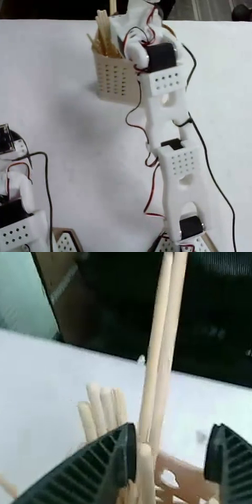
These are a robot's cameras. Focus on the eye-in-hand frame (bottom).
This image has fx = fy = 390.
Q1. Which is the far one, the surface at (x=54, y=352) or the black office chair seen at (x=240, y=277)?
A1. The black office chair seen at (x=240, y=277)

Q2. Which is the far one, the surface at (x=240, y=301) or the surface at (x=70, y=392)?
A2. The surface at (x=240, y=301)

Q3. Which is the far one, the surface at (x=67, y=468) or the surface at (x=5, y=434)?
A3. The surface at (x=5, y=434)

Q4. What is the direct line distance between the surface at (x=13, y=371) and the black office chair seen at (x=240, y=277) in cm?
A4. 39.8 centimeters

